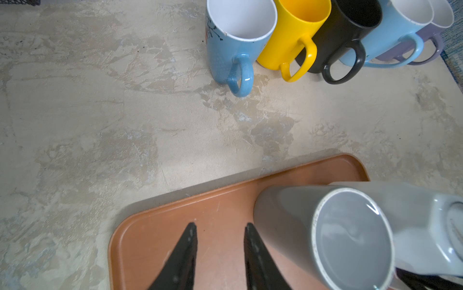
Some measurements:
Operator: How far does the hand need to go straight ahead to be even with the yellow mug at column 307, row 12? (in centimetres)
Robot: I'd say 23.2 centimetres.
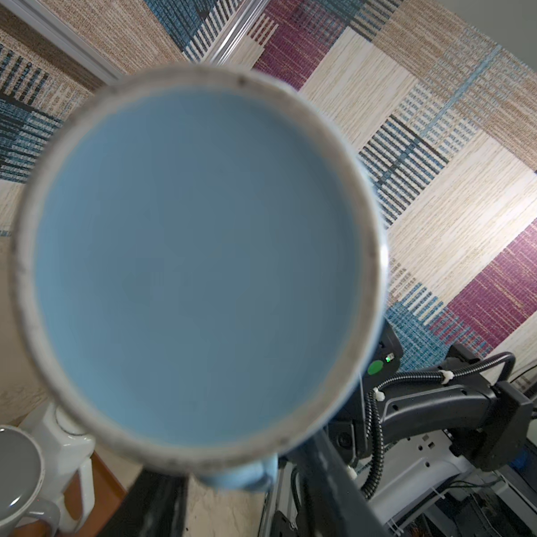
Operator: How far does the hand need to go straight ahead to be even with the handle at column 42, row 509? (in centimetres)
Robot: I'd say 8.4 centimetres.
